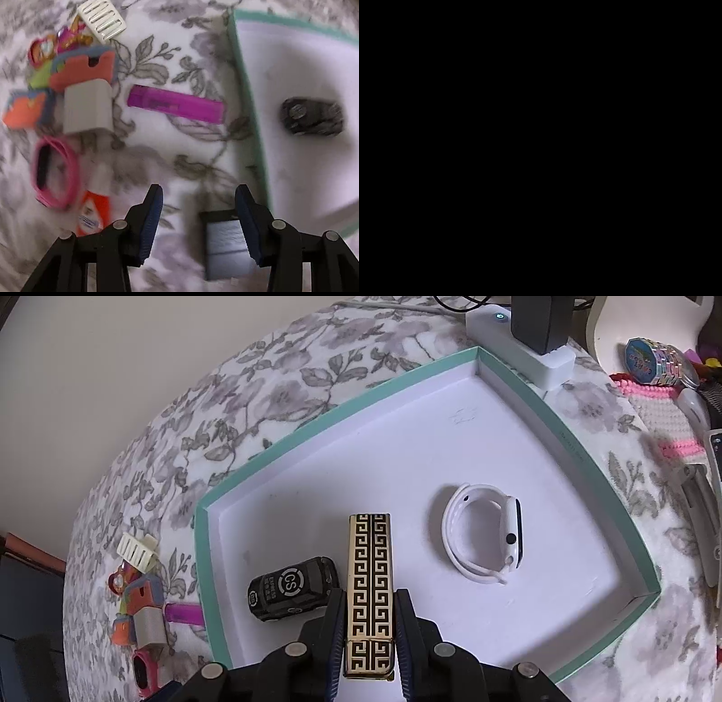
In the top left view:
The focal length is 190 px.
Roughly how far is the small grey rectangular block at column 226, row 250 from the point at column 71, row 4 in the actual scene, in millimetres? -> Estimated: 358 mm.
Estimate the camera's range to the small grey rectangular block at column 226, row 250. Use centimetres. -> Depth: 12.1 cm.
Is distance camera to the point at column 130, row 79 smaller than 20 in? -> yes
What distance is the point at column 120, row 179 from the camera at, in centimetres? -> It's roughly 14.9 cm from the lens.
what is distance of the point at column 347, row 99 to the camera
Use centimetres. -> Its depth is about 15.8 cm.
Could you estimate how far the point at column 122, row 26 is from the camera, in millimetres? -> 149 mm or so.
